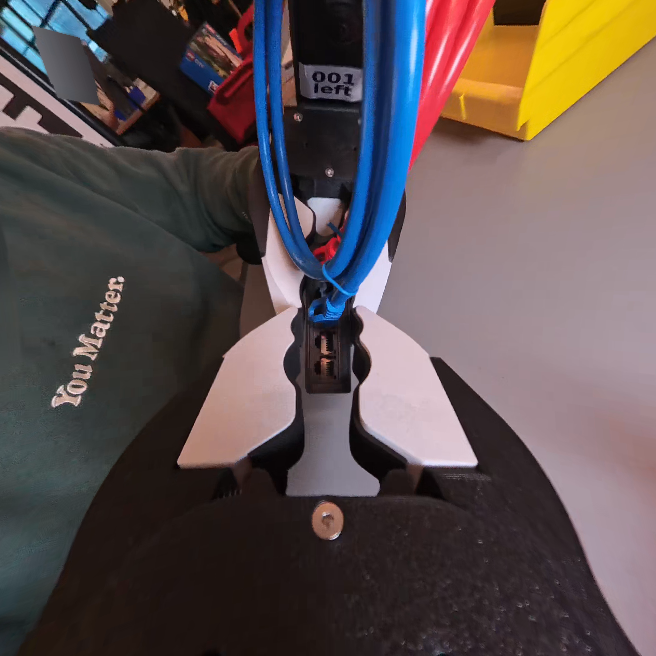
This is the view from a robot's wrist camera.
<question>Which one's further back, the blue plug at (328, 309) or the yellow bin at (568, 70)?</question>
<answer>The yellow bin.</answer>
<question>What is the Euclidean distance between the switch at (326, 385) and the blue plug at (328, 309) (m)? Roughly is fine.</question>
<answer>0.04 m.</answer>
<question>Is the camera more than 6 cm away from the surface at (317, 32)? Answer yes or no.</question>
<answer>Yes.</answer>
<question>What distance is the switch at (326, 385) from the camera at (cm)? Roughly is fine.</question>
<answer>15 cm.</answer>
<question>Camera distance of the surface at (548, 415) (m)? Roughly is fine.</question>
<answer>0.17 m.</answer>
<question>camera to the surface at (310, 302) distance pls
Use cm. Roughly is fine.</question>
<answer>16 cm.</answer>
